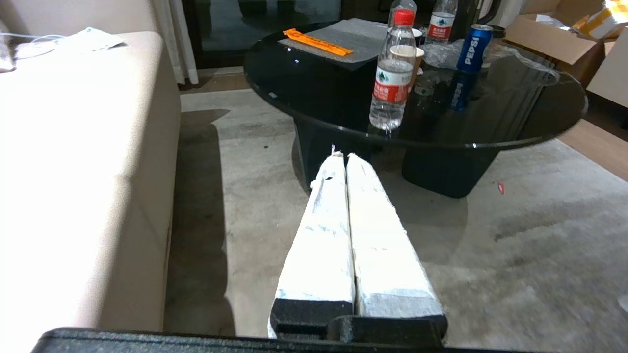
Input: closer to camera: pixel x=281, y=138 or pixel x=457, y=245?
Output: pixel x=457, y=245
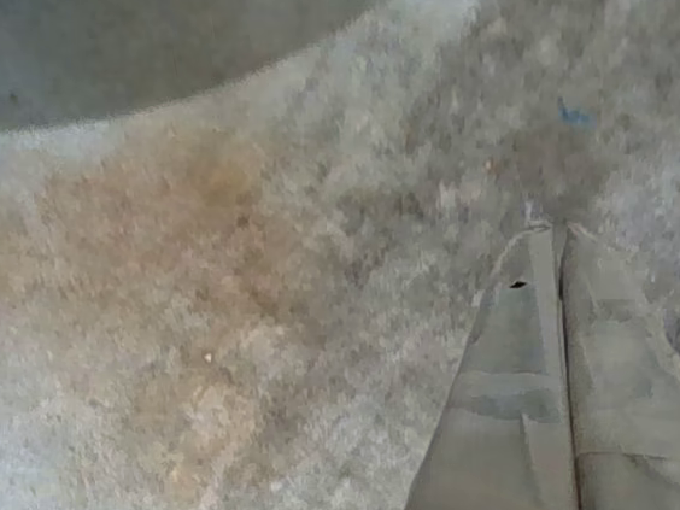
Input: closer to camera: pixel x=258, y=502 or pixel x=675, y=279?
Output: pixel x=675, y=279
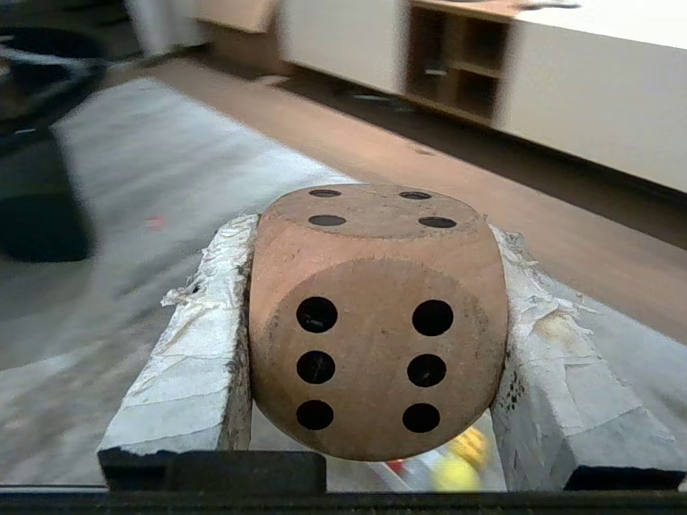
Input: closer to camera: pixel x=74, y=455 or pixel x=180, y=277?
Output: pixel x=74, y=455
